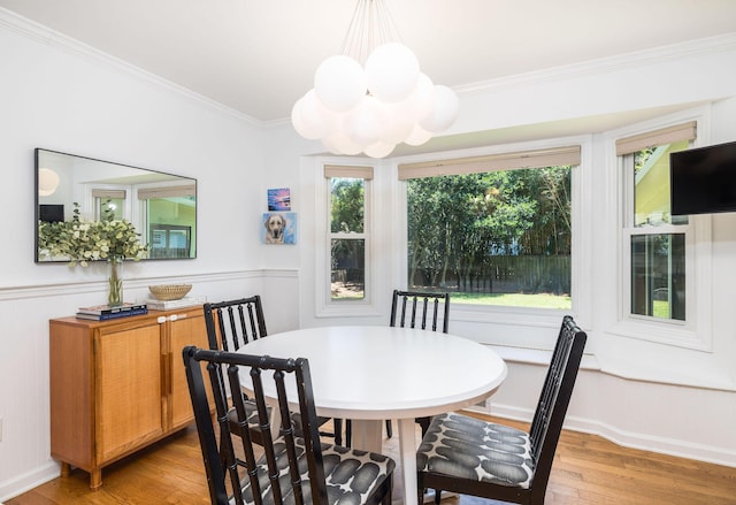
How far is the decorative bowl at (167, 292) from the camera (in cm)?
255.4
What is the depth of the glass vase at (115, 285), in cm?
235.7
